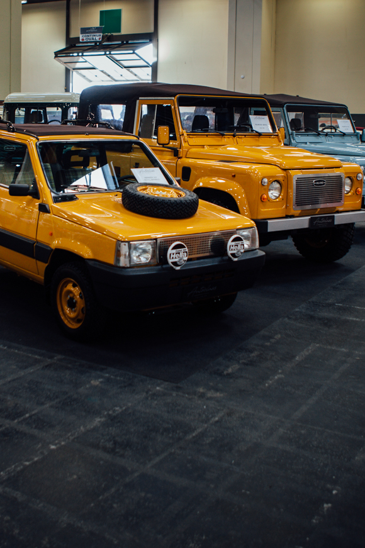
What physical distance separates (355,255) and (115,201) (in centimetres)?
462

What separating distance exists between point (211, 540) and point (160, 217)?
2.62m

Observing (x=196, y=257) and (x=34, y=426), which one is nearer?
(x=34, y=426)

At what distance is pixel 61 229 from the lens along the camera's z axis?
472cm

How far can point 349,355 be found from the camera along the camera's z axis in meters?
4.87

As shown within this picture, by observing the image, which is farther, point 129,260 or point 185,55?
point 185,55

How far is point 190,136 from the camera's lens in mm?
7390

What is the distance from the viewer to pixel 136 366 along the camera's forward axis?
4.45 metres

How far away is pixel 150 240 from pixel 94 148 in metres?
1.56

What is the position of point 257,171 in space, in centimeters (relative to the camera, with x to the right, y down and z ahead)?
(79, -109, 649)

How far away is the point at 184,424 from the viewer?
3671 mm

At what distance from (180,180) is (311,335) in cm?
265

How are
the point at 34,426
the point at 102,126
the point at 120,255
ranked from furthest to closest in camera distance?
the point at 102,126
the point at 120,255
the point at 34,426

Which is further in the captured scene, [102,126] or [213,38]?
[213,38]

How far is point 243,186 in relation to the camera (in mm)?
6512

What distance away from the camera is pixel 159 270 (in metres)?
4.43

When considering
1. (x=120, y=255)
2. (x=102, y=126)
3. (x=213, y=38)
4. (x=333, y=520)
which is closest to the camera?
(x=333, y=520)

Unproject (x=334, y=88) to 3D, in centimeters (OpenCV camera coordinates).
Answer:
(620, -757, 2471)

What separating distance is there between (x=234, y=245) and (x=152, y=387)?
4.55ft

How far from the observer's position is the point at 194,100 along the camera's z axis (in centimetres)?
756

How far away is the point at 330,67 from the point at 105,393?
23.4 metres

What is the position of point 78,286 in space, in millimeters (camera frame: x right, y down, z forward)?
(-789, 91, 4677)

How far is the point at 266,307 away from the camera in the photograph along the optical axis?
6.00 m
